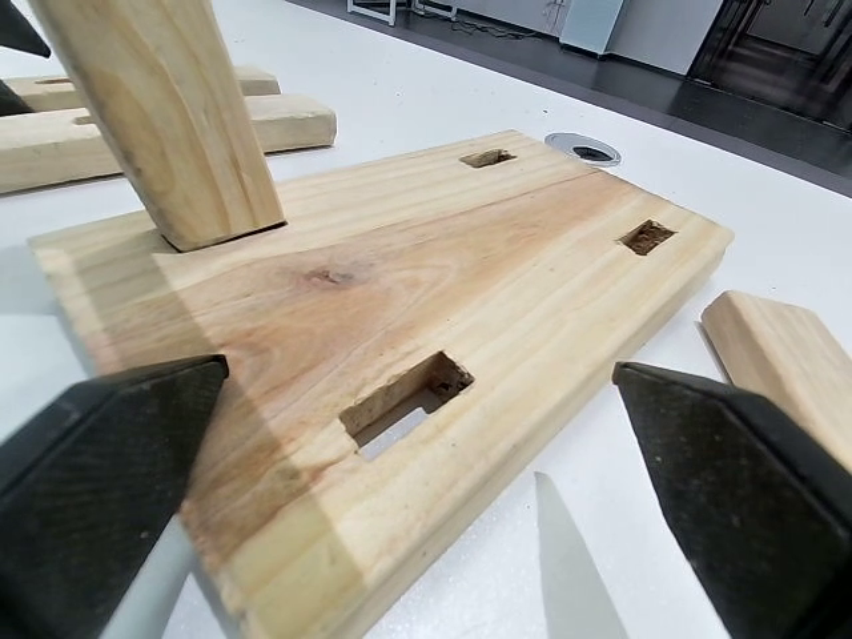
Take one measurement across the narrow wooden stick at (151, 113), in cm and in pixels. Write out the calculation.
True span ~ 3.8 cm
Opposite edges: (102, 131), (236, 83)
Span in pixels = sqrt((236 - 102)**2 + (131 - 83)**2) = 142 px
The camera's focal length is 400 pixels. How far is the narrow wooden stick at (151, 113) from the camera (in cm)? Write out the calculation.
Depth = focal length * true span / span in pixels = 400 * 3.8 / 142 = 10.7 cm
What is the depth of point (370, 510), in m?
0.073
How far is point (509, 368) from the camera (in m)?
0.104
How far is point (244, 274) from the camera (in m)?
0.118
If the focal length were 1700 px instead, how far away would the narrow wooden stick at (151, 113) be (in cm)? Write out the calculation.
Depth = focal length * true span / span in pixels = 1700 * 3.8 / 142 = 45.5 cm
